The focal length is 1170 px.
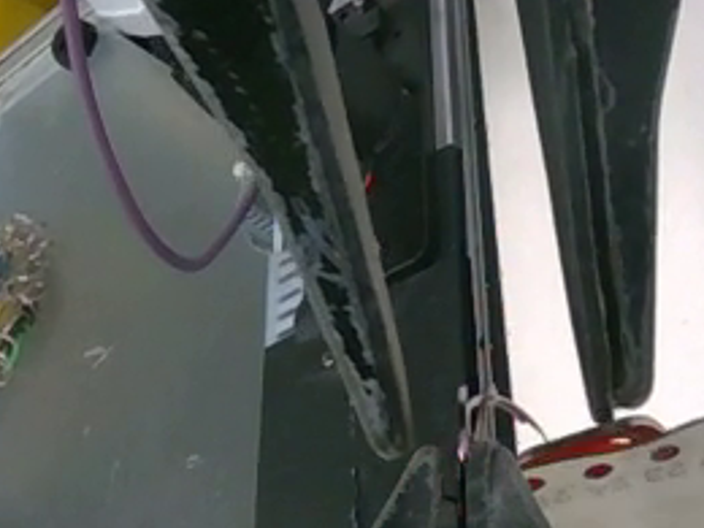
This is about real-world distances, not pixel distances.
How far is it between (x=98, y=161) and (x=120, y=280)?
0.128 meters

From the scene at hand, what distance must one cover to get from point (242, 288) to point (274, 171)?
20.39 inches

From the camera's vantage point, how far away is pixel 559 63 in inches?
5.17

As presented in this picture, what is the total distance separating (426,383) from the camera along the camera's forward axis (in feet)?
1.703

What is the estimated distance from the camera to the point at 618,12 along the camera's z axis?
12.7cm

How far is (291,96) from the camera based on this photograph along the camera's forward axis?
13.3 centimetres

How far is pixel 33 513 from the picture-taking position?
70.5 centimetres

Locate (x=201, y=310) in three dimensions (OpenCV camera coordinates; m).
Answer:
(-0.083, 0.027, 0.672)

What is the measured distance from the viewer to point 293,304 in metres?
0.611

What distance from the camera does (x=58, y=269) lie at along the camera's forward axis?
2.666 ft

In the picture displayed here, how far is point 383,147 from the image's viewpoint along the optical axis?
23.89 inches

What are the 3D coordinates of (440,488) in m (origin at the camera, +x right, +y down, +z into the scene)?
(0.010, 0.024, 0.123)

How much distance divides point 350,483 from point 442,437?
0.178 feet

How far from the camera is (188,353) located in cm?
66.1

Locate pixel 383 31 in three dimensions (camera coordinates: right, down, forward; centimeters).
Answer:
(1.9, -12.6, 64.9)

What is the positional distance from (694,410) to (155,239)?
397 millimetres
